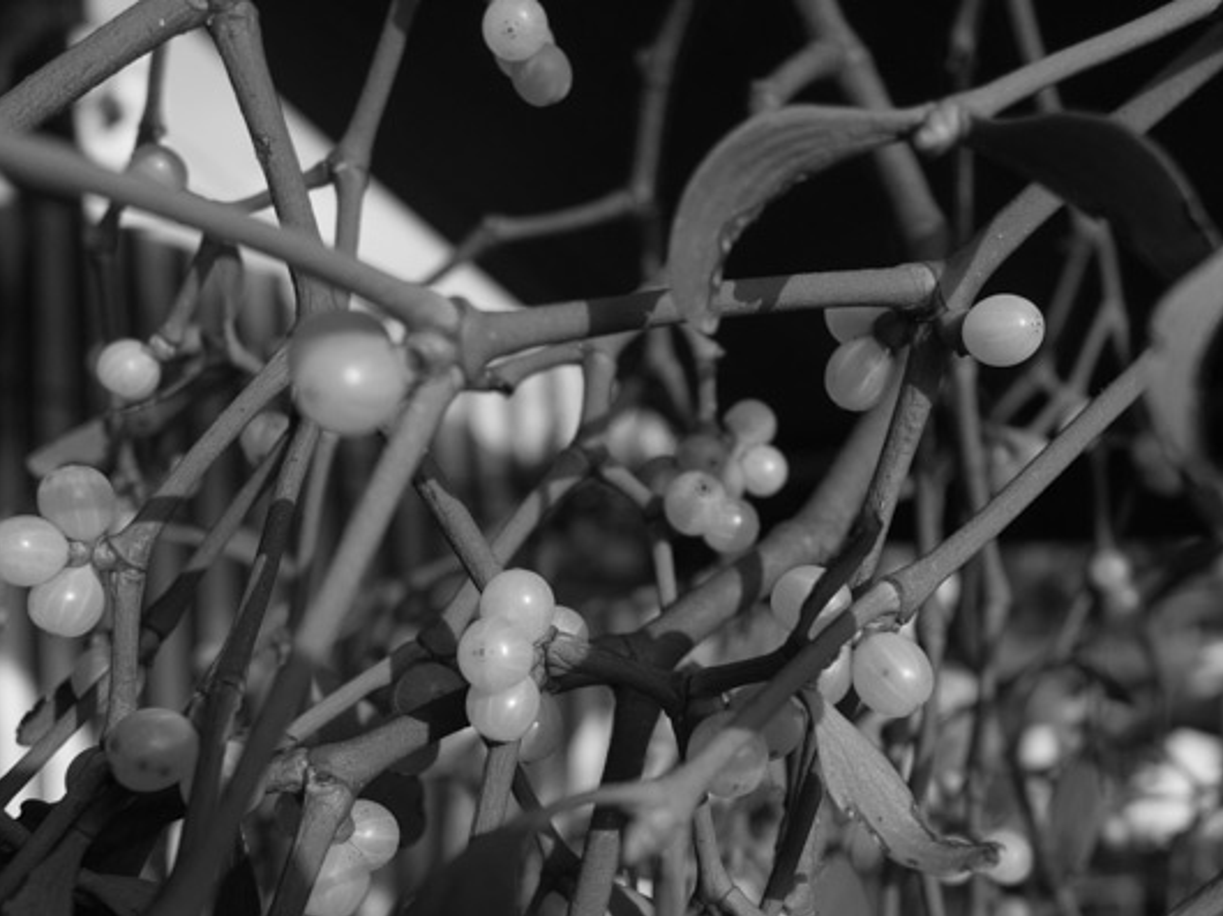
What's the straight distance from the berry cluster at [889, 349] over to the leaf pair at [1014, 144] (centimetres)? 5.1
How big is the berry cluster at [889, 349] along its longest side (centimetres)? 2.6
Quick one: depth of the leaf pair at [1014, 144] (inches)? 8.8
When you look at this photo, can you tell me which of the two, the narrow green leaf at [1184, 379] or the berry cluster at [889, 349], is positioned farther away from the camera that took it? berry cluster
